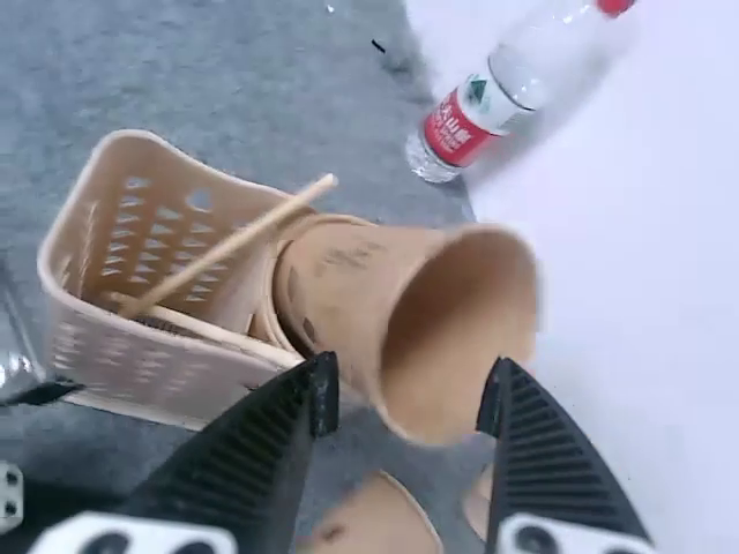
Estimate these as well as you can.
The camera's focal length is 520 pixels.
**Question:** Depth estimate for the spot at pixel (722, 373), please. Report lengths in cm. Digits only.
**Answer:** 38.3

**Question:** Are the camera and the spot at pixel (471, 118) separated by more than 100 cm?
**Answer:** No

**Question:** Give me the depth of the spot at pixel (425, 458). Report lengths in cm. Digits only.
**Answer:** 43.1

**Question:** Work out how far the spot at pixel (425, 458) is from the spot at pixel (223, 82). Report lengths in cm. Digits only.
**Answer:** 37.5

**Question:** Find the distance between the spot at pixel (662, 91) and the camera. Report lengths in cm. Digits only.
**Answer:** 40.8

